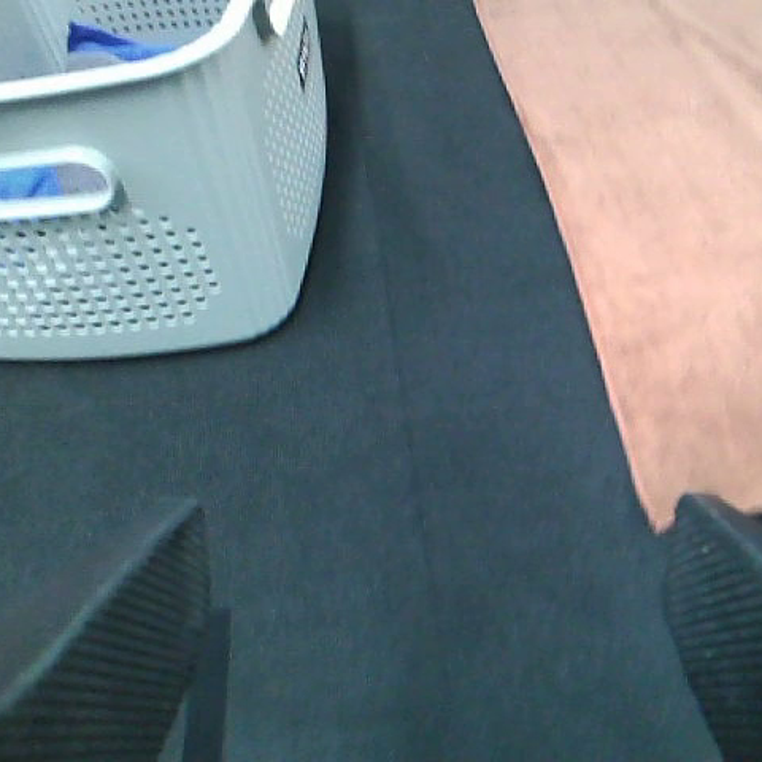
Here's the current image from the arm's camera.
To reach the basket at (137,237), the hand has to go left.
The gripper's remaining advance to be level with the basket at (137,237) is 27.9 cm.
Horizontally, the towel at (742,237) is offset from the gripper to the right.
